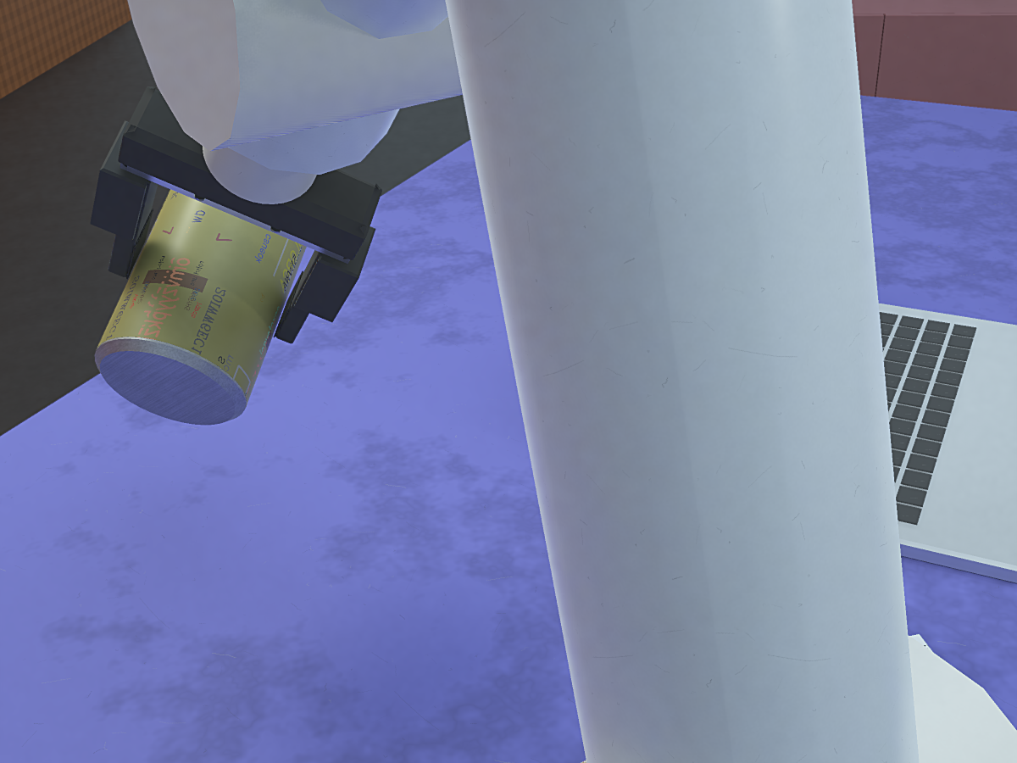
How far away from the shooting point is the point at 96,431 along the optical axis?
84.1 centimetres

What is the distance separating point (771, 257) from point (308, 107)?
0.625 feet

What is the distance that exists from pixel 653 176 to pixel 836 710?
0.12 m

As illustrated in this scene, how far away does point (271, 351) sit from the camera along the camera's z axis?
93.4 cm

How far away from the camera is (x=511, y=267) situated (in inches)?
9.75

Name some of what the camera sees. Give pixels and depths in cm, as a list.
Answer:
- can (197, 314): 55.3 cm

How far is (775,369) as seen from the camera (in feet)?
0.76

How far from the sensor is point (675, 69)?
0.702 ft

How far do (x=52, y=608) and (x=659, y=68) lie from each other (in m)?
0.57

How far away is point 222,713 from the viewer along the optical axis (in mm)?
603

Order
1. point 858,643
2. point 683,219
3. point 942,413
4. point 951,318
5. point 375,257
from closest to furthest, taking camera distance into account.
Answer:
1. point 683,219
2. point 858,643
3. point 942,413
4. point 951,318
5. point 375,257

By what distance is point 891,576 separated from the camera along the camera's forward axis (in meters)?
0.26

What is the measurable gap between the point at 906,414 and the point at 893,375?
52 mm

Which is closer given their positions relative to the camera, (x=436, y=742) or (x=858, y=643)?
(x=858, y=643)

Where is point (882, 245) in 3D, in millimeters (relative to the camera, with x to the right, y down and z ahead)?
(331, -120, 1063)

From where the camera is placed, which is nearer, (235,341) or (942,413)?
(235,341)

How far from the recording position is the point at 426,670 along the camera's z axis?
62.4 cm

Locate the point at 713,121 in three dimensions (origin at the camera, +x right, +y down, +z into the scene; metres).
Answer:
(0.037, -0.047, 0.217)
